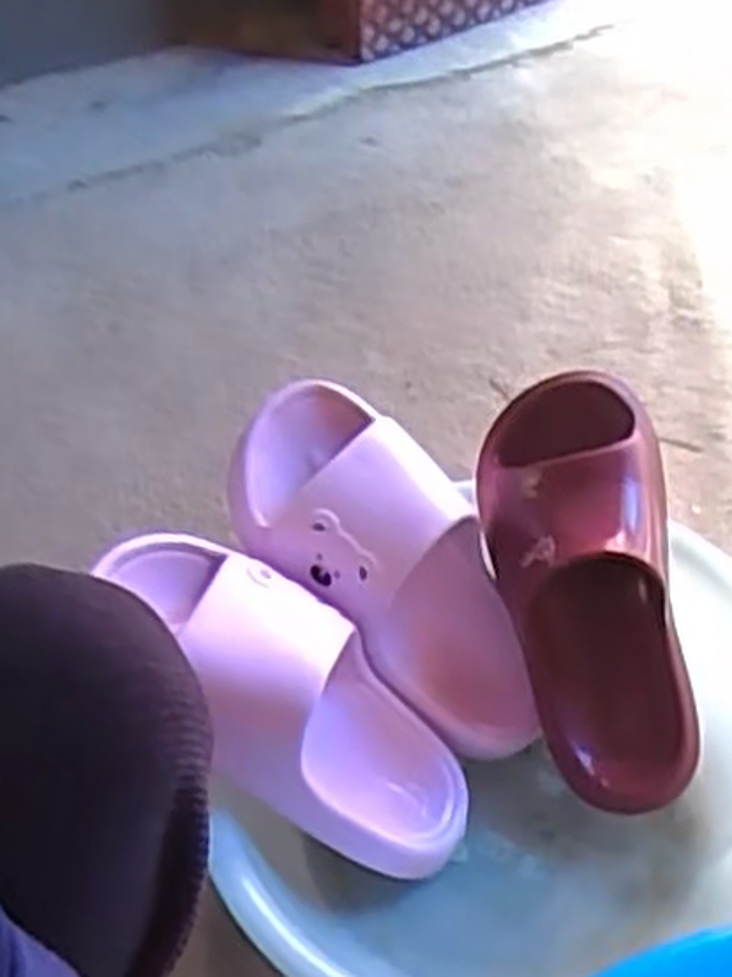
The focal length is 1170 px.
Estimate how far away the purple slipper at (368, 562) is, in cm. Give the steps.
Edge pixels: (238, 441), (538, 727)
Actual size parallel to the image plane ~ 23.6 cm
Apparent size = sqrt((538 - 238)**2 + (727 - 441)**2) = 414 px
Distance = focal length * actual size / apparent size = 1170 * 23.6 / 414 = 66.7 cm
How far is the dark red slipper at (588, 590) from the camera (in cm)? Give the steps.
Edge pixels: (555, 374), (614, 811)
Actual size parallel to the image plane ~ 24.5 cm
Apparent size = sqrt((614 - 555)**2 + (811 - 374)**2) = 441 px
Distance = focal length * actual size / apparent size = 1170 * 24.5 / 441 = 65.0 cm
